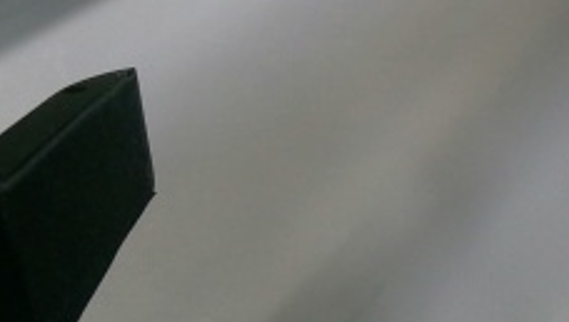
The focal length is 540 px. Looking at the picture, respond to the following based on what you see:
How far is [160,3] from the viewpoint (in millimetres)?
224

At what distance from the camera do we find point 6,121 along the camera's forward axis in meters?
0.195

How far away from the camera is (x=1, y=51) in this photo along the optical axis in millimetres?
215

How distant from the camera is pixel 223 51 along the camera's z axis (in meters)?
0.207

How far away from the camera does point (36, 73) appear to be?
0.207 meters

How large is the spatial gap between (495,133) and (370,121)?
42mm

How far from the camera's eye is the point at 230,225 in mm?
166

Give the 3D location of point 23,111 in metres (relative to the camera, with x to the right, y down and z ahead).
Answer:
(-0.090, -0.018, 0.197)

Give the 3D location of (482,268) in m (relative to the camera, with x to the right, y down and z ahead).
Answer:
(0.056, 0.030, 0.151)

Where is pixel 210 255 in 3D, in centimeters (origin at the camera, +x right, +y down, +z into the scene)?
(-2.0, 2.7, 16.1)

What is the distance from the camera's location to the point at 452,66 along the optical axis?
0.194 metres

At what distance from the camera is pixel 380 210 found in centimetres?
16.4

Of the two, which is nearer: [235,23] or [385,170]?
[385,170]

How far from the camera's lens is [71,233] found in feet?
0.274

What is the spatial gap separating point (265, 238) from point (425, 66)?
0.087 meters

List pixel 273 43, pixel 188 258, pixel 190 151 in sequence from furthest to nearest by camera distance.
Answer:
pixel 273 43, pixel 190 151, pixel 188 258

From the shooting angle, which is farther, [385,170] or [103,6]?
[103,6]

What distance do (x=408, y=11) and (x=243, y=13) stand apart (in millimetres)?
67

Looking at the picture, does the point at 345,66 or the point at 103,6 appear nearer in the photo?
the point at 345,66

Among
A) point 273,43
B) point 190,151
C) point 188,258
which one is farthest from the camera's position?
point 273,43

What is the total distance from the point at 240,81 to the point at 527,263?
4.46 inches

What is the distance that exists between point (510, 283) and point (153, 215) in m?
0.106

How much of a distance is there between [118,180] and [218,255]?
0.070m
